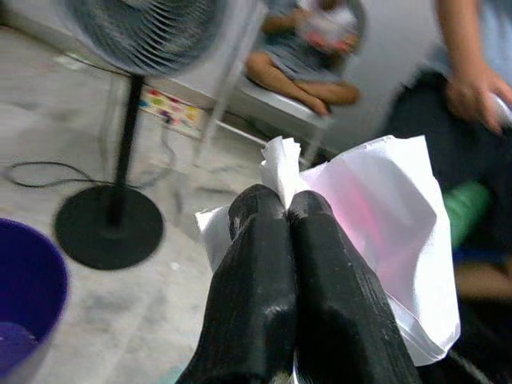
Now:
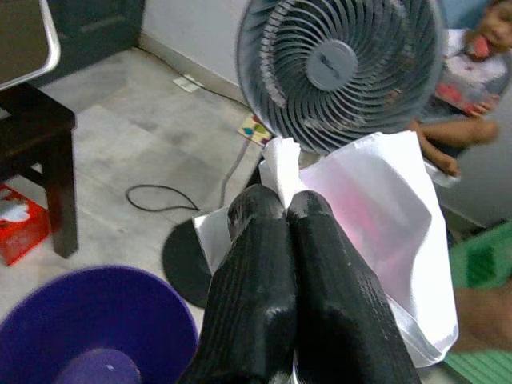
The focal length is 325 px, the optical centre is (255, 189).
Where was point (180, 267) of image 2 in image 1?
[75, 235]
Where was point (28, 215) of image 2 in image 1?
out of view
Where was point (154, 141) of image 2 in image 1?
[35, 119]
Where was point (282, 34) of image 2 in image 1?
out of view
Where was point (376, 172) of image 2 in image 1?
moved
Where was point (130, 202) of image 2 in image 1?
[11, 180]
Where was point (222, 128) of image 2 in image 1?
[114, 103]
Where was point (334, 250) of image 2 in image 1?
on the gripper
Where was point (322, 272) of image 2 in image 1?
on the gripper
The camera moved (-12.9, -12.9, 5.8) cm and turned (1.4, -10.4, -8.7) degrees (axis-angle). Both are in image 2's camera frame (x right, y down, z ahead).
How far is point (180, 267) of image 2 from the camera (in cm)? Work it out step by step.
Match in image 1: (75, 235)
Lens distortion: small
Corrected for the turn = (75, 235) rotated by (-1.4, 10.4, 8.7) degrees = (140, 218)
Disparity in y = 218 - 267 = -49 px
Pixels from centre = 218 - 189 = 29 px
Depth = (focal length * move down - pixels from centre * move ahead) / disparity = (325 * (-12.9) - 29 * 5.8) / (-49) = (-4192.5 - 168.2) / (-49) = -4360.7 / (-49) = 89.0 cm
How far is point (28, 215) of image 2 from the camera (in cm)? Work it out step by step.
Match in image 1: out of view, so can't triangulate
Estimated depth ~ 73.5 cm
